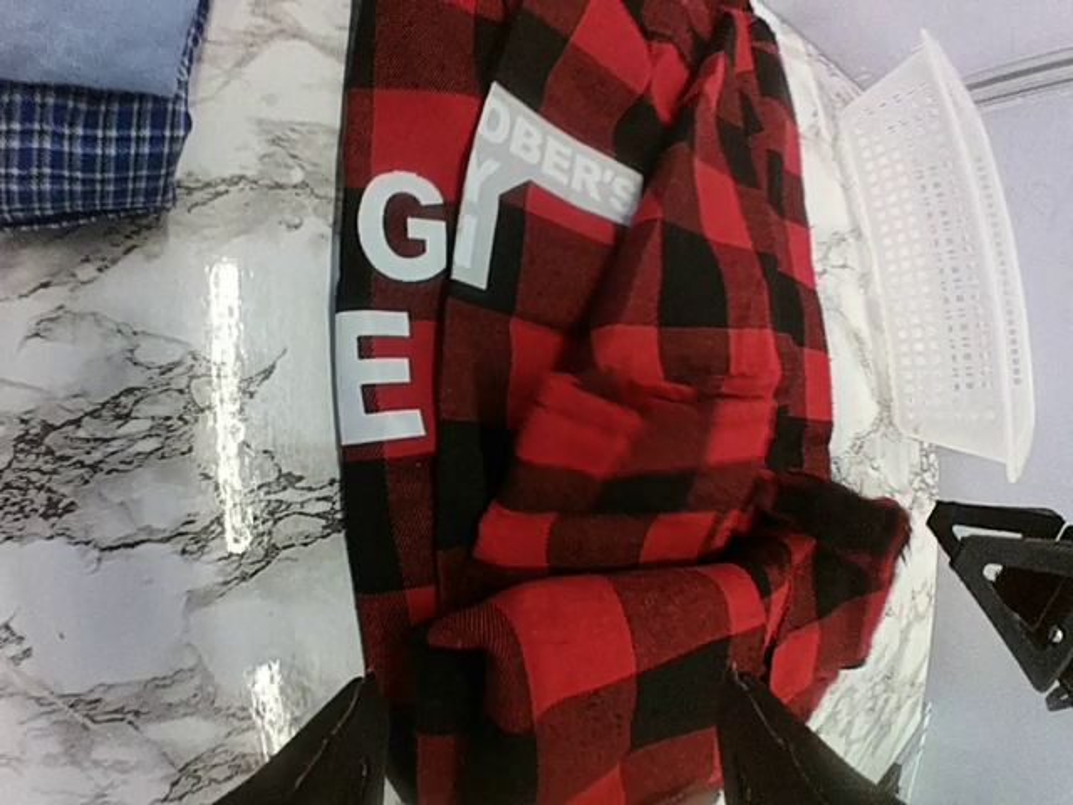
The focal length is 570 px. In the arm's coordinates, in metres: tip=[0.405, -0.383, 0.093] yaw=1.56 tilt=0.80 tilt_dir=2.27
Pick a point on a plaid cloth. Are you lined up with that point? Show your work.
Plaid cloth: at (587, 527)
Where the gripper would land, going straight down: (402, 618)
Offset right in the image ≈ 0.057 m
Offset up in the image ≈ 0.023 m
Image right, in the arm's axes = (cos(yaw), sin(yaw)) = (cos(1.56), sin(1.56)) = (0.011, 1.000)
Image up, in the arm's axes = (-sin(yaw), cos(yaw)) = (-1.000, 0.011)
Move = offset right × image right + offset up × image up = 0.057 × (0.011, 1.000) + 0.023 × (-1.000, 0.011) = (-0.022, 0.057) m
Target = tip + move = (0.405, -0.383) + (-0.022, 0.057) = (0.383, -0.326) m
Distance to move = √((-0.022)² + 0.057²) = 0.061 m
Lined up (within 0.02 m)? 0.061 ≥ 0.02, so no
